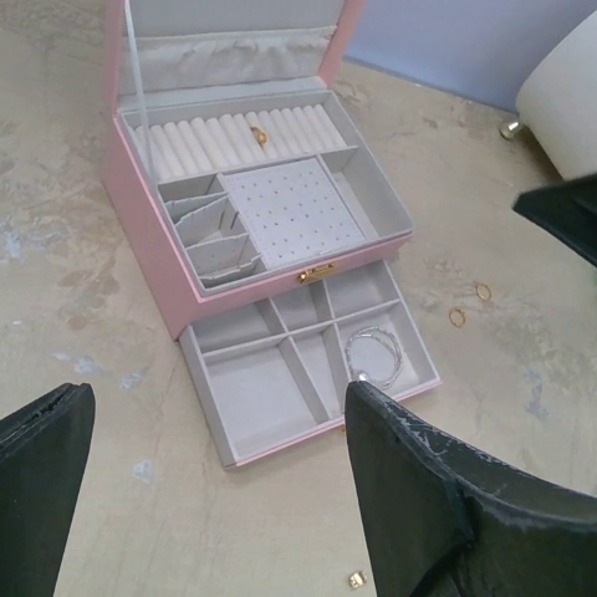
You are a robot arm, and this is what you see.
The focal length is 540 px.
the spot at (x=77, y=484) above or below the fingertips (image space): below
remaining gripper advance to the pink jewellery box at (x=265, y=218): 0.27 meters
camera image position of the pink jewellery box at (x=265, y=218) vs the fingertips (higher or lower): higher
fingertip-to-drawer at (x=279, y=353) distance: 0.32 meters
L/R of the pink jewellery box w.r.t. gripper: right
